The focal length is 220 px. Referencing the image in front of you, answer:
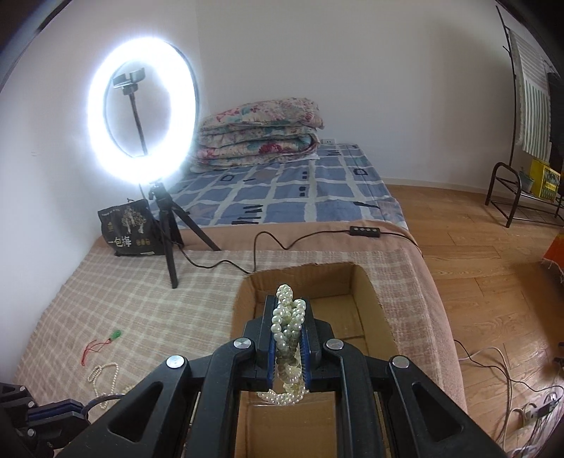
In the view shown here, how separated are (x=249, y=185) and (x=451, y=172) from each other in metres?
1.533

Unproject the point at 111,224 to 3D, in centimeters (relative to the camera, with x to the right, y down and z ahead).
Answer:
(-48.0, -5.5, 46.4)

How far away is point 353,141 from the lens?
1.319m

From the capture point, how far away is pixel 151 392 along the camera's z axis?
4.7cm

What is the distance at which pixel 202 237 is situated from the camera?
0.445 metres

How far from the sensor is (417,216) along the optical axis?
108.1cm

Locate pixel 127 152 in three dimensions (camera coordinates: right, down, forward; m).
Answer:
(-0.298, -0.176, 0.306)

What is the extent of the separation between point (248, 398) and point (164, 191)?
0.368 meters

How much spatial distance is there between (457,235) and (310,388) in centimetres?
124.6

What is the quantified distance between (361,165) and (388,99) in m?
0.708

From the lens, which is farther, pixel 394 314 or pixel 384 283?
pixel 384 283

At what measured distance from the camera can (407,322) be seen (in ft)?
0.849

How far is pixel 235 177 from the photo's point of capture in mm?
920

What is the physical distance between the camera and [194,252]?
0.470m

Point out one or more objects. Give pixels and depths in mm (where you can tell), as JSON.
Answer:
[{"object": "open cardboard box", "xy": [374, 299], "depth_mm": 246}, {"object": "pearl necklace", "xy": [287, 324]}]

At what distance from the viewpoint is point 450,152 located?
1157mm

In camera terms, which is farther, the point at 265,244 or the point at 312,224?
the point at 312,224
